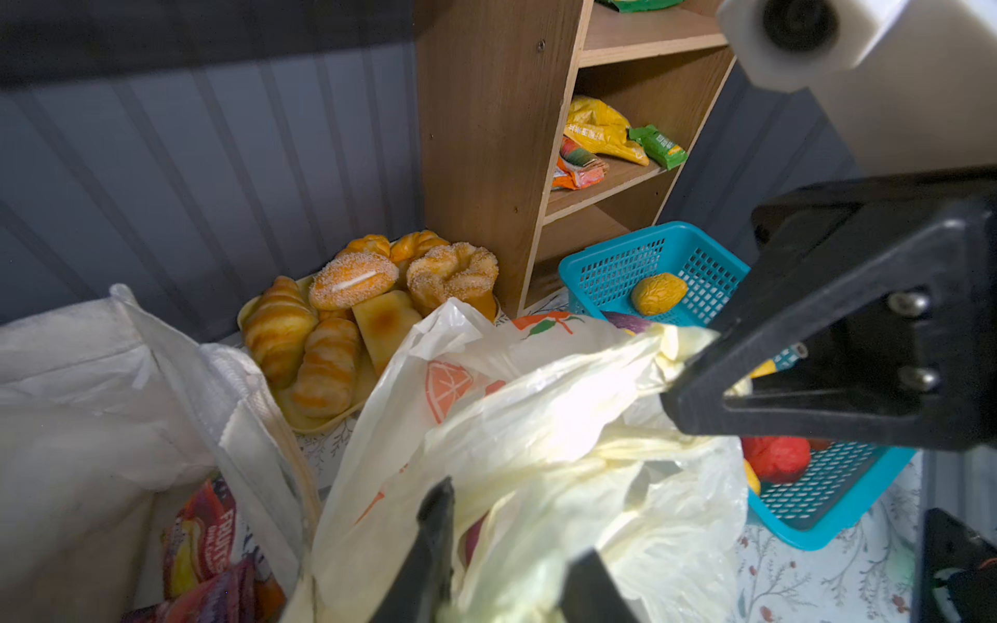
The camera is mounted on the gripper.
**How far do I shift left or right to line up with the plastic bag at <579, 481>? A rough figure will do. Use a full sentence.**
To be in line with the plastic bag at <579, 481>, the fingertips should slide 2 cm to the right.

